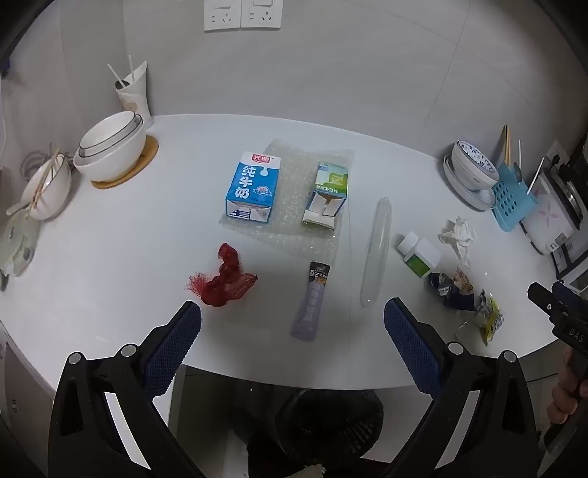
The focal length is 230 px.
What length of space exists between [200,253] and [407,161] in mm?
502

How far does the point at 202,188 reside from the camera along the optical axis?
14.36 inches

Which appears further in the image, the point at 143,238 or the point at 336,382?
the point at 143,238

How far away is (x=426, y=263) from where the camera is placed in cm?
29.1

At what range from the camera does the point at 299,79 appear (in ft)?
1.37

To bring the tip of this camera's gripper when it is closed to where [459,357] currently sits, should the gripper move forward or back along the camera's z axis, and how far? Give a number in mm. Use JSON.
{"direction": "back", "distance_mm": 76}

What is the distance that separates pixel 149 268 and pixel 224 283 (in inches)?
4.85

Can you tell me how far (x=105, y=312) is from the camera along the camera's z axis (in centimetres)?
23.1

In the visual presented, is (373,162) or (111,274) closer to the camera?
(111,274)

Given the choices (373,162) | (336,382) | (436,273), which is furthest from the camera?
(373,162)

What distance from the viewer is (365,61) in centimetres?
35.3

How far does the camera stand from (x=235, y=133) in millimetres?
463

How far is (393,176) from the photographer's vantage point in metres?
0.44

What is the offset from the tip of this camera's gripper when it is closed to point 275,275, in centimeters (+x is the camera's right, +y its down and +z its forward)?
(-2.1, 1.0, 16.5)

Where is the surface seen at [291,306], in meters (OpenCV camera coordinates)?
(0.000, 0.081, 0.276)

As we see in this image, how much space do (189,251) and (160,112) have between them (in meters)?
0.49

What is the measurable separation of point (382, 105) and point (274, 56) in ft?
0.90

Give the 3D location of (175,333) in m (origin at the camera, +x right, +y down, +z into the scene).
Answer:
(-0.047, 0.037, 0.078)

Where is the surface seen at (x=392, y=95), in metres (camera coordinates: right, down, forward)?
(0.235, -0.341, 0.407)

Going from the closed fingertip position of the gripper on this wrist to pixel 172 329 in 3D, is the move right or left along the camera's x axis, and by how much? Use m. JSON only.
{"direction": "left", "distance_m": 0.047}

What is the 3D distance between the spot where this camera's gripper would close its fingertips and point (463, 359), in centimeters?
9.8

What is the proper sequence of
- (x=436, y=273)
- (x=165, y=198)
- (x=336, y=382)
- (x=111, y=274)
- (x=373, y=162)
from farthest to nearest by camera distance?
1. (x=373, y=162)
2. (x=165, y=198)
3. (x=436, y=273)
4. (x=111, y=274)
5. (x=336, y=382)

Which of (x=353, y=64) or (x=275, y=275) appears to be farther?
(x=353, y=64)

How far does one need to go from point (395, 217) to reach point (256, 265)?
258 mm

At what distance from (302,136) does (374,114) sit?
192mm

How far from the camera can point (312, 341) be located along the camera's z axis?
0.26 meters

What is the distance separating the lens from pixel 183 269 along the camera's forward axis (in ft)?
0.93
